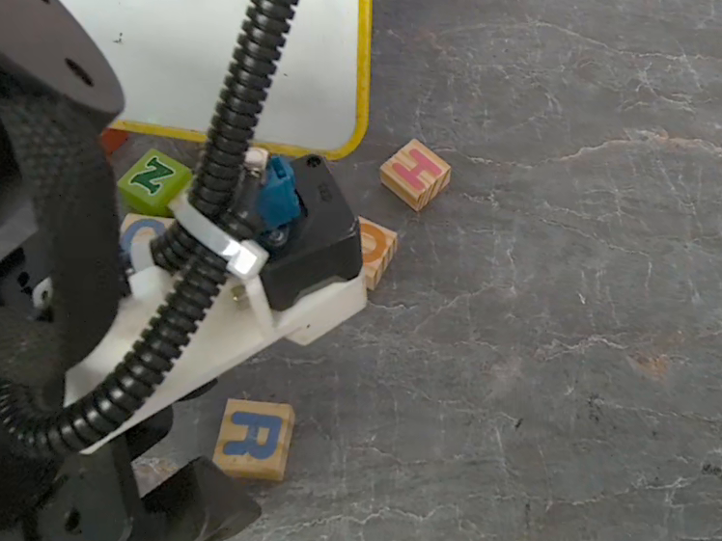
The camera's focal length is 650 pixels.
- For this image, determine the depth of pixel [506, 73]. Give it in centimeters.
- About 43.0 centimeters.
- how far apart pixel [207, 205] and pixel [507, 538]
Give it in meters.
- About 0.216 meters.
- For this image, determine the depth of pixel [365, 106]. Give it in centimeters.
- About 35.4 centimeters.
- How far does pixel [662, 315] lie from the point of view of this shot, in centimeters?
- About 33.8 centimeters.
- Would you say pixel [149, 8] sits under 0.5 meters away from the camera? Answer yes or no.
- Yes.
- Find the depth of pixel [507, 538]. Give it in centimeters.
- About 29.2 centimeters.
